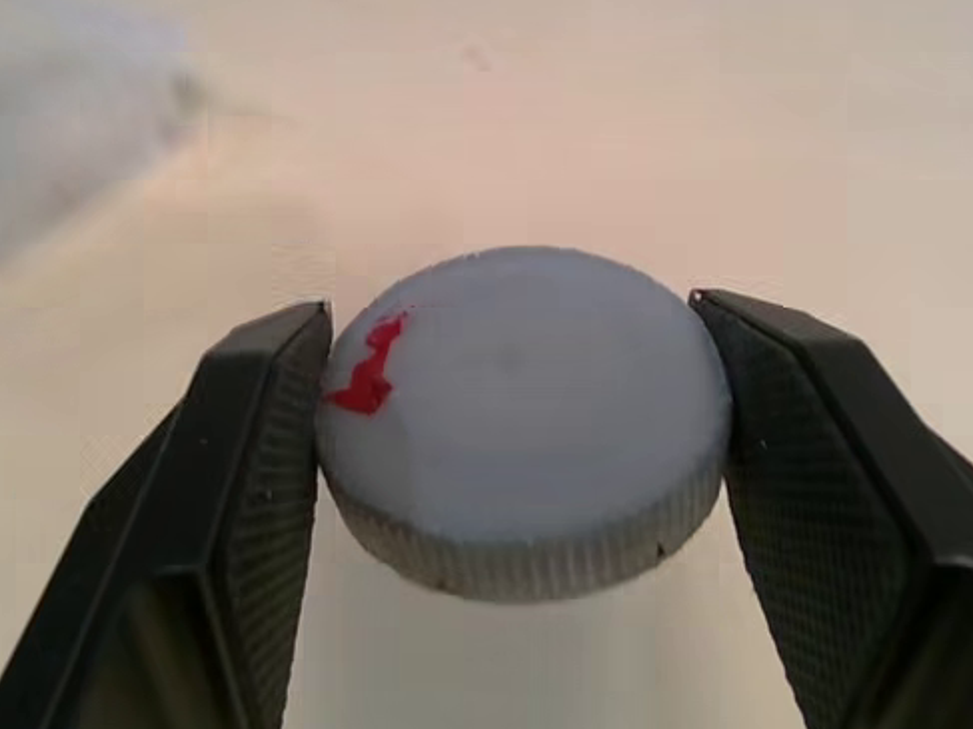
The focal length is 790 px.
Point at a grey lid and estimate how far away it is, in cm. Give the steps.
Position in the image: (526, 414)
Edges: (316, 425), (730, 425)
Size in pixels = 730 - 316 = 414 px
Real size: about 4.4 cm
Depth = focal length * real size / size in pixels = 790 * 4.4 / 414 = 8.4 cm
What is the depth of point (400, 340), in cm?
9.5
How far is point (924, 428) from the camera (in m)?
0.064
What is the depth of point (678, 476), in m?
0.076
